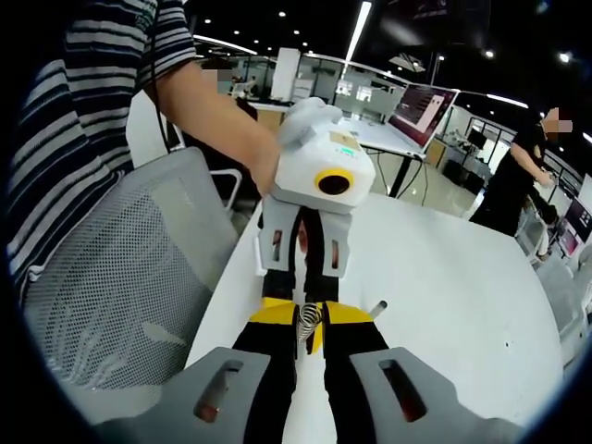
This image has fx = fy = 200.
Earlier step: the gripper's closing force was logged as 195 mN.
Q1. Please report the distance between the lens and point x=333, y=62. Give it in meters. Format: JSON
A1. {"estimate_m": 3.864}

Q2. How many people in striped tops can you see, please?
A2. There is one person in a striped top.

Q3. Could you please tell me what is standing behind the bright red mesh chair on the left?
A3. The mesh chair is grey, not red.

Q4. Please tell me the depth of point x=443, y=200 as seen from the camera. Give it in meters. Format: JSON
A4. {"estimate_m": 2.714}

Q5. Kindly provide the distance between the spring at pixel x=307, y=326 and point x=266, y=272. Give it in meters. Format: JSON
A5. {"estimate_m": 0.053}

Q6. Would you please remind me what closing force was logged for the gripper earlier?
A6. 195 mN

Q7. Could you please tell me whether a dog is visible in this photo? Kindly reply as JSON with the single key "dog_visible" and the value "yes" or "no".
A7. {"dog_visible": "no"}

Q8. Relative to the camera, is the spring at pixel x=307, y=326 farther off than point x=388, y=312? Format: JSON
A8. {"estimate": false}

